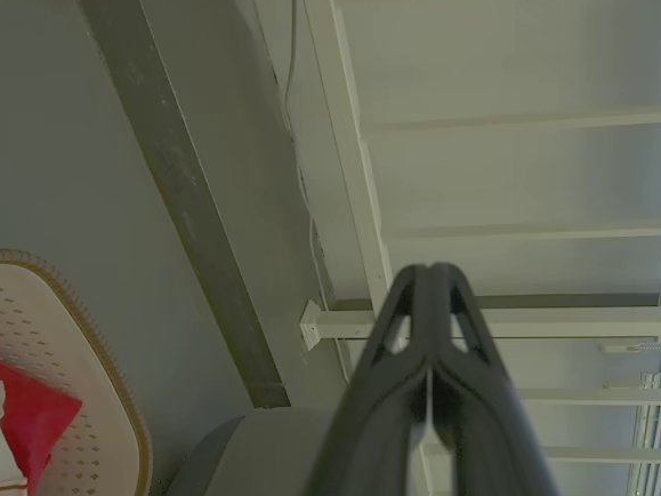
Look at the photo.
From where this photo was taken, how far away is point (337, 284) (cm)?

124.3 cm

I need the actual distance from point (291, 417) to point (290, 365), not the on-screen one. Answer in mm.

266 mm

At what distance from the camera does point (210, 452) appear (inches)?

30.0 in

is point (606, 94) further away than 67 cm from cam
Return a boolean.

true

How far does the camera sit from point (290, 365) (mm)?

1037 mm

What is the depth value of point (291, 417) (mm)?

773 mm

